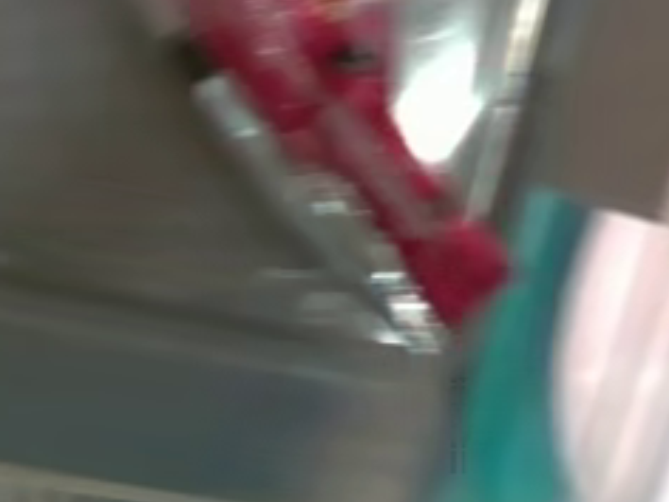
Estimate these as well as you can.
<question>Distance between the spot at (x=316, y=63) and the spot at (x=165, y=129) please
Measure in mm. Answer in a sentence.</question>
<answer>Measured in 3D, the distance from the spot at (x=316, y=63) to the spot at (x=165, y=129) is 40 mm.</answer>
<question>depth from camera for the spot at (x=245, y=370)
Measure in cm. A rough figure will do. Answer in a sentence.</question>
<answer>The camera is separated from the spot at (x=245, y=370) by 22 cm.</answer>
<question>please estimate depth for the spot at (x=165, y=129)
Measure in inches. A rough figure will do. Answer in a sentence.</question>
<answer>The estimated depth of the spot at (x=165, y=129) from the camera is 8 in.</answer>
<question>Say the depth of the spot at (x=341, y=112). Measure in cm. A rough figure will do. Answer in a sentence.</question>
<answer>The distance from the camera to the spot at (x=341, y=112) is 19 cm.</answer>
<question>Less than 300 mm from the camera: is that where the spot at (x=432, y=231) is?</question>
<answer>Yes</answer>
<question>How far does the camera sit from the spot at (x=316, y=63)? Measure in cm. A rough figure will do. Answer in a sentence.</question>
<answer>The spot at (x=316, y=63) is at a depth of 19 cm.</answer>
